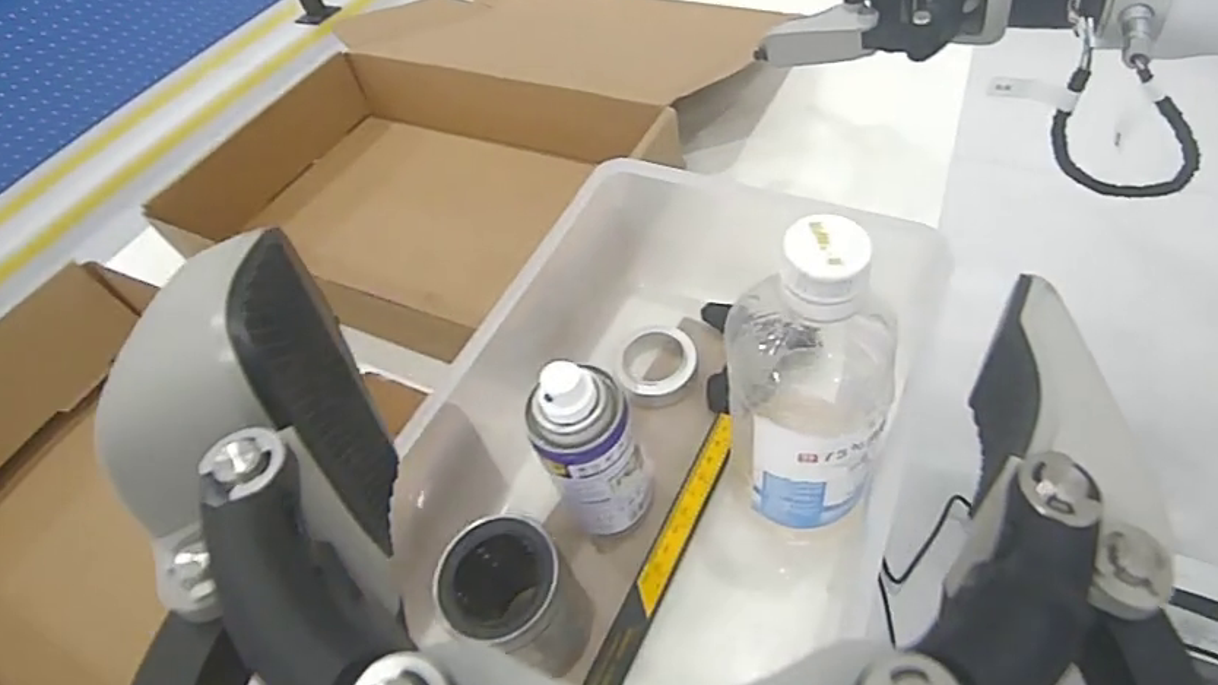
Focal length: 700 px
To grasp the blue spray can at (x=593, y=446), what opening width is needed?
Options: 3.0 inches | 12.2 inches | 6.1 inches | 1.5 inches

1.5 inches

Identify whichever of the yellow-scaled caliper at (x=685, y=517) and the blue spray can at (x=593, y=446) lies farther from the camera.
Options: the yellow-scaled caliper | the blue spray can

the yellow-scaled caliper

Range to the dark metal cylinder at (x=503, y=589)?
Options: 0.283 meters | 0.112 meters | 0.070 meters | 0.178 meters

0.283 meters

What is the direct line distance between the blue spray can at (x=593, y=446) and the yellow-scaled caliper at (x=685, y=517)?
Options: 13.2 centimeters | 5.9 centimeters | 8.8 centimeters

8.8 centimeters

